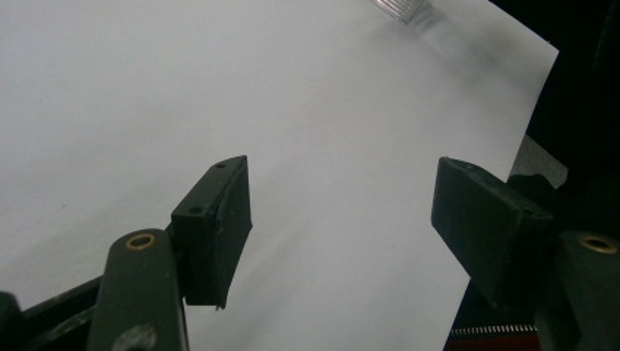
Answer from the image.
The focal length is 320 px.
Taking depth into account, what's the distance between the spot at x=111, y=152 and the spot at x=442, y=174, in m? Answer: 0.160 metres
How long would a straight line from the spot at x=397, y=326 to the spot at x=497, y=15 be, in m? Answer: 0.483 metres
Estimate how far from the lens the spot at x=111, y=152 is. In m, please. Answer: 0.166 metres
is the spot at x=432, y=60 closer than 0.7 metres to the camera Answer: yes
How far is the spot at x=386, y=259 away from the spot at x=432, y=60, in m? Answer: 0.236 metres
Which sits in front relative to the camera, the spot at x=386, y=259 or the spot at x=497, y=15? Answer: the spot at x=386, y=259
